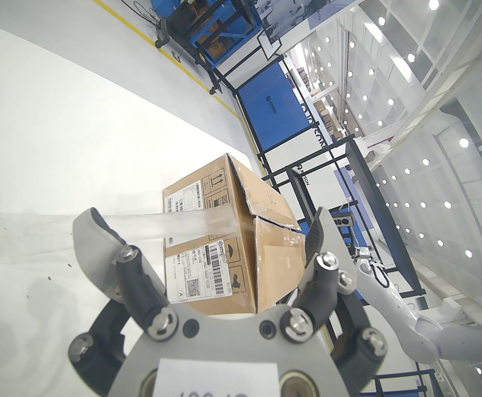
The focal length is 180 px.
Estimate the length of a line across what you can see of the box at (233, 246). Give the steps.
True size ≈ 21.7 cm
Edges: (231, 156), (236, 313)
Apparent size = √((236 - 231)² + (313 - 156)²) = 157 px
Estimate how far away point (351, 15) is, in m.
3.227
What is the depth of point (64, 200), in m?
0.222
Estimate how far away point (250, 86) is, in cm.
354.4
